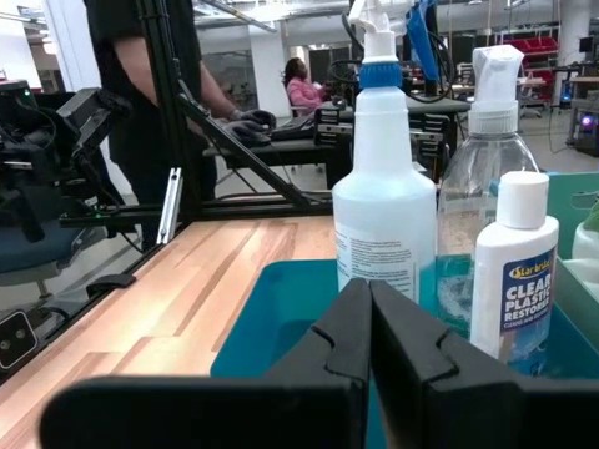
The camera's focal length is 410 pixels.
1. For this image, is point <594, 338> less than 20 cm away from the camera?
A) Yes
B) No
B
